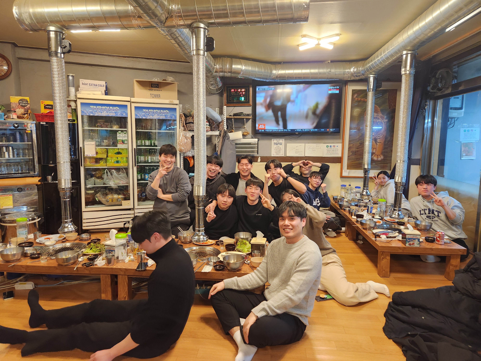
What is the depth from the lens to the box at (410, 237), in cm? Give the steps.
Edge pixels: (401, 237), (420, 237)
Physical span across the line of sight ≈ 17.5 cm
Apparent span = 420 - 401 = 19 px
Focal length ≈ 320 px
Depth = focal length · physical span / apparent span = 320 · 17.5 / 19 = 294.7 cm
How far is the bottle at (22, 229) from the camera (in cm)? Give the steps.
Edge pixels: (24, 217), (24, 241)
Physical span across the line of sight ≈ 22.6 cm
Apparent span = 241 - 217 = 24 px
Depth = focal length · physical span / apparent span = 320 · 22.6 / 24 = 301.3 cm
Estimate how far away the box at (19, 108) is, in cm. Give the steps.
Edge pixels: (20, 96), (20, 118)
Physical span across the line of sight ≈ 27.9 cm
Apparent span = 118 - 96 = 22 px
Depth = focal length · physical span / apparent span = 320 · 27.9 / 22 = 405.8 cm
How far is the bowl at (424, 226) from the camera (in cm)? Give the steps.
Edge pixels: (414, 222), (432, 224)
Physical span across the line of sight ≈ 19.7 cm
Apparent span = √((432 - 414)² + (224 - 222)²) = 18 px
Depth = focal length · physical span / apparent span = 320 · 19.7 / 18 = 350.2 cm
